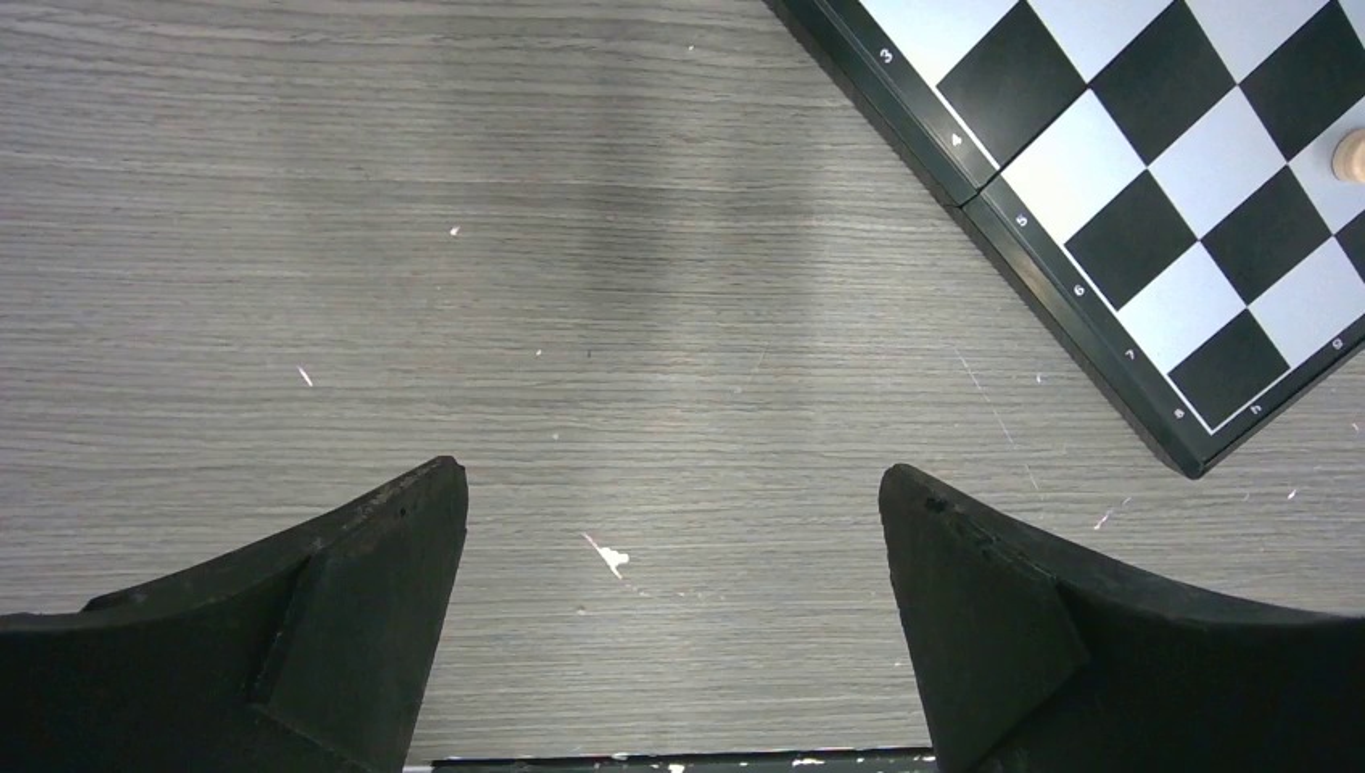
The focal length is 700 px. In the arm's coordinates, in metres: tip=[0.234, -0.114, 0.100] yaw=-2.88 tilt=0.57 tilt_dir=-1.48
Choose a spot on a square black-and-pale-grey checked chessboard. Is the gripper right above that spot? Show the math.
Square black-and-pale-grey checked chessboard: at (1121, 128)
Spot straight below the gripper: (646, 363)
Offset right in the image ≈ 0.139 m
Offset up in the image ≈ 0.074 m
Image right, in the arm's axes = (cos(yaw), sin(yaw)) = (cos(-2.88), sin(-2.88)) = (-0.966, -0.259)
Image up, in the arm's axes = (-sin(yaw), cos(yaw)) = (0.259, -0.966)
Move = offset right × image right + offset up × image up = 0.139 × (-0.966, -0.259) + 0.074 × (0.259, -0.966) = (-0.115, -0.107) m
New position = tip + move = (0.234, -0.114) + (-0.115, -0.107) = (0.119, -0.221) m
Length of the move = √((-0.115)² + (-0.107)²) = 0.157 m
Lined up (within 0.02 m)? 0.157 ≥ 0.02, so no
